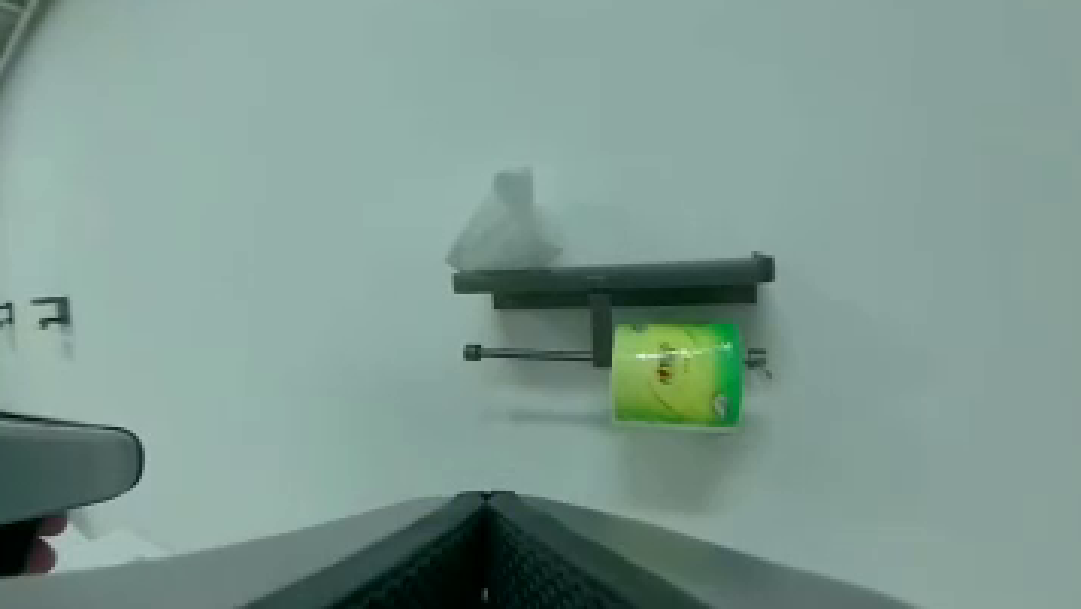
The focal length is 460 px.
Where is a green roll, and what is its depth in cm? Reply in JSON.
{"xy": [673, 377], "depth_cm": 34.6}
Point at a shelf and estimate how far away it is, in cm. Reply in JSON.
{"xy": [613, 280], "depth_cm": 38.3}
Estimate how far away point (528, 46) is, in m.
0.508
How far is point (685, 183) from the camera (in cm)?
44.2
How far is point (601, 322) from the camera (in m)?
0.403
